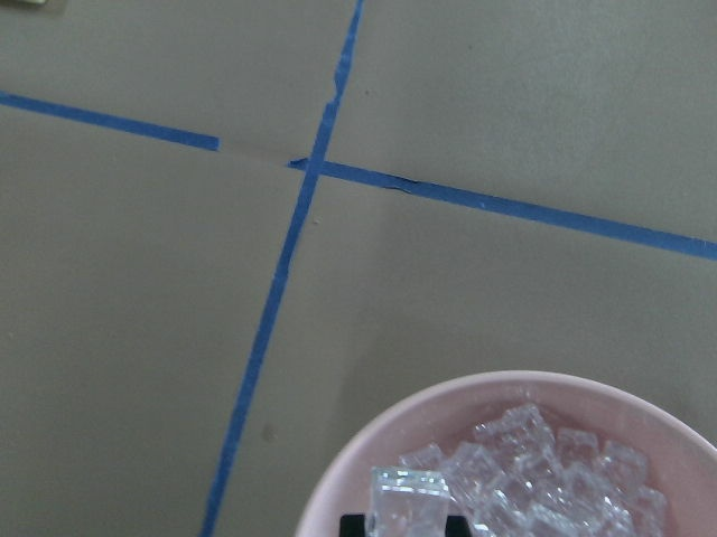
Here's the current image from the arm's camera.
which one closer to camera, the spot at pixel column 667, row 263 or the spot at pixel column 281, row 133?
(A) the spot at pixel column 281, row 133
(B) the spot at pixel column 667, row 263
B
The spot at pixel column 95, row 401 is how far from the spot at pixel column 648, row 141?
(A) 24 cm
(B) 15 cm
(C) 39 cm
C
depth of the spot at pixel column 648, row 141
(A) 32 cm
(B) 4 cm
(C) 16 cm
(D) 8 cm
A
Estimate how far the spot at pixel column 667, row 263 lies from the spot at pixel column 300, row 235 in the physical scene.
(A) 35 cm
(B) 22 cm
B
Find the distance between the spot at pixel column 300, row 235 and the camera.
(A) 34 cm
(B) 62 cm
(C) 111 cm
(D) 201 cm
A
